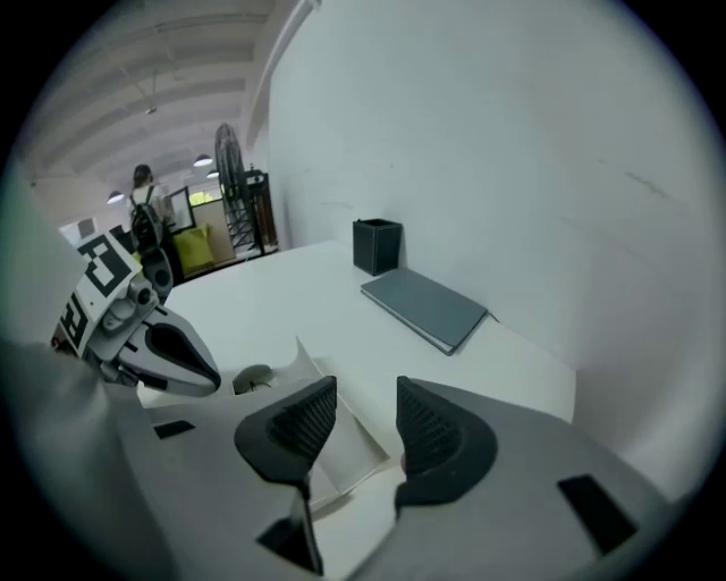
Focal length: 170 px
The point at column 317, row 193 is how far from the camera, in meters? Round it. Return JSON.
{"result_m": 0.75}

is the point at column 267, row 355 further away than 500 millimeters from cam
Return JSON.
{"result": false}

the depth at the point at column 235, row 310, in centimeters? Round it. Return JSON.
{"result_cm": 32}

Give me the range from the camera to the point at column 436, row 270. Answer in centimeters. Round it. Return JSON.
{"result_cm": 39}

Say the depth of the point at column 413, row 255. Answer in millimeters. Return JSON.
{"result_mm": 435}

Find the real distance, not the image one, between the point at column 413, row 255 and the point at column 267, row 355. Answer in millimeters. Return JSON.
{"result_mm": 393}

